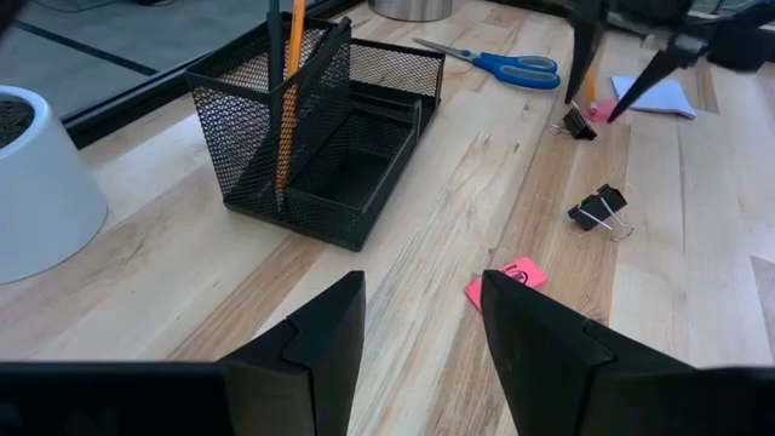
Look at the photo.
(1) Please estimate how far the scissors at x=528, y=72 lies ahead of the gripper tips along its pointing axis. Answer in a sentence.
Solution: Projected onto the approach axis, the distance from the fingertips to the scissors at x=528, y=72 comes to 370 mm.
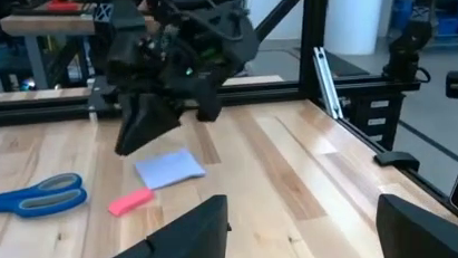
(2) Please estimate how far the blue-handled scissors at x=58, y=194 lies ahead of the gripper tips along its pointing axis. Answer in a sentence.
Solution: Projected onto the approach axis, the distance from the fingertips to the blue-handled scissors at x=58, y=194 comes to 268 mm.
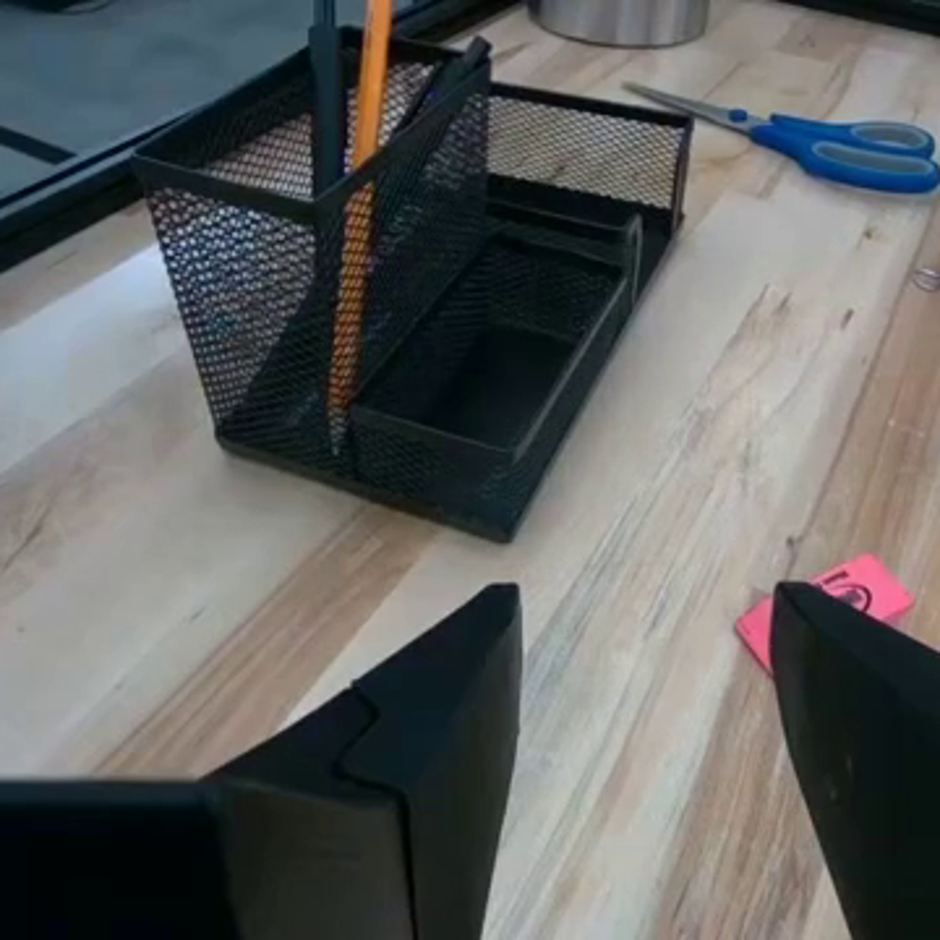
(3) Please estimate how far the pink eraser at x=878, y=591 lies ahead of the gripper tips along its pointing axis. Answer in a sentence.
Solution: Projected onto the approach axis, the distance from the fingertips to the pink eraser at x=878, y=591 comes to 123 mm.
